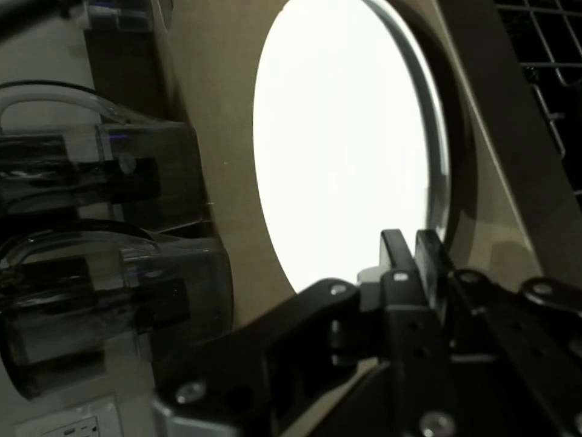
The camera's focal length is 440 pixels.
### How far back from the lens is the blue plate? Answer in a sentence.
I don't see the blue plate anywhere in the frame.

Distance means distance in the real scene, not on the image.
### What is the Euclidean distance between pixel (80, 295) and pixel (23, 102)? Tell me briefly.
9.7 inches

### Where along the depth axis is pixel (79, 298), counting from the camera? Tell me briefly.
About 21.7 inches from the camera.

